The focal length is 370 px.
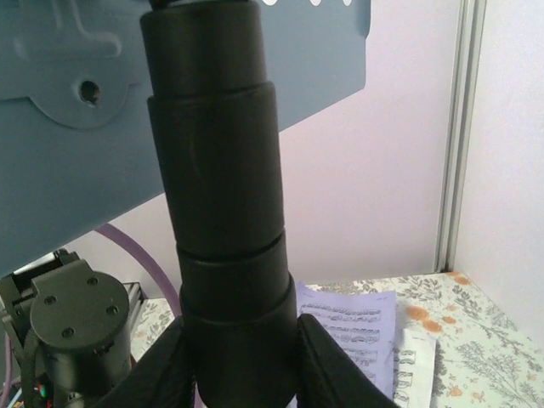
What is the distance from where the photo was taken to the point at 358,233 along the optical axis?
0.85 meters

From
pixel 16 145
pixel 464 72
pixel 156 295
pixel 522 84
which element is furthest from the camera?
pixel 156 295

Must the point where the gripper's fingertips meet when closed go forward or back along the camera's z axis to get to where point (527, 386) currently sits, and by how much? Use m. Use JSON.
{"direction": "forward", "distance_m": 0.465}

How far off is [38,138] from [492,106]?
0.77 metres

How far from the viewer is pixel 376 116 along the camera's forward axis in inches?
29.75

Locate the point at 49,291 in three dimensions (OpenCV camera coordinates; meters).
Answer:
(-0.140, 0.055, 0.217)

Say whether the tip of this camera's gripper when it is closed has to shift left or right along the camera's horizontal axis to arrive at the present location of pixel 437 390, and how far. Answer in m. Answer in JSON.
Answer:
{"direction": "right", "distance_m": 0.251}

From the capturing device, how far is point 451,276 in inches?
32.36

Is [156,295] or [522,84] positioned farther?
[156,295]

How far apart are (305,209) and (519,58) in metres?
0.45

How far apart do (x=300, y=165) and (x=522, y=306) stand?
46.7 centimetres

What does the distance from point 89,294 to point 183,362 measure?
7.27 inches

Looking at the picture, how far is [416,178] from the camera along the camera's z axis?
2.663ft

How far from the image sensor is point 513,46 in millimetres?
615

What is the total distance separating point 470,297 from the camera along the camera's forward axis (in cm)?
75.4

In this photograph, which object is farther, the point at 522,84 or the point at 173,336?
the point at 522,84

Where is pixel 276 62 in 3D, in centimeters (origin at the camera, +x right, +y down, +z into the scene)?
(0.1, -5.5, 14.2)

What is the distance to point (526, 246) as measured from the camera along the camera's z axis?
631 millimetres

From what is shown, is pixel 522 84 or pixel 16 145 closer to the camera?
pixel 16 145

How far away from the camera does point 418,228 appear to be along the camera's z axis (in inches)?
33.83

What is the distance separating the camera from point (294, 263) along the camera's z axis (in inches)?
34.27

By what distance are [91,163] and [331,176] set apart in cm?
74.1

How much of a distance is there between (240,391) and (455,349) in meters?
0.67

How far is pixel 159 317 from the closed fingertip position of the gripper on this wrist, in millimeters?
725

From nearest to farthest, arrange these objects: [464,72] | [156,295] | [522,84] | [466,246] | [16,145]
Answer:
[16,145] < [522,84] < [464,72] < [466,246] < [156,295]

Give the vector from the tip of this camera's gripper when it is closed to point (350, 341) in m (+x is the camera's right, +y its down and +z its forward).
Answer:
(0.144, 0.210, 0.564)

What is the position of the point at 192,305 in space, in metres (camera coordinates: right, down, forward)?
(-0.016, 0.020, 0.070)
